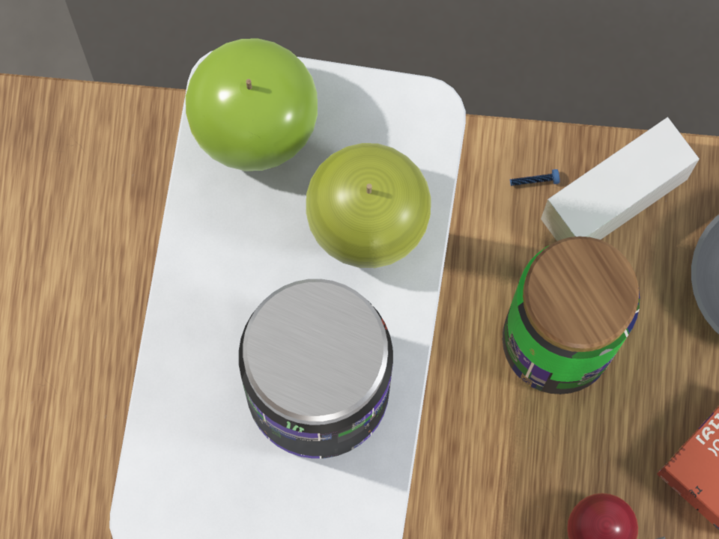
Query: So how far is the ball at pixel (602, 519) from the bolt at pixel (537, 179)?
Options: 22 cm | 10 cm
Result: 22 cm
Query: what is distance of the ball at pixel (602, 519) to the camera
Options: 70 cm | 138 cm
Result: 138 cm
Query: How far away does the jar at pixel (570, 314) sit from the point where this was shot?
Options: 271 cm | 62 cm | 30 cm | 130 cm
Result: 130 cm
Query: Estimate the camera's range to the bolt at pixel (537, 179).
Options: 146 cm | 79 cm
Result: 146 cm
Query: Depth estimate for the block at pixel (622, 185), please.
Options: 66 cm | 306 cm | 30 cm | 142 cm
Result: 142 cm
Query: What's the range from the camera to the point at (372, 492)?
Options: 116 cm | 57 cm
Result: 116 cm
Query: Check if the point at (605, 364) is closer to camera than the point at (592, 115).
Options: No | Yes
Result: Yes
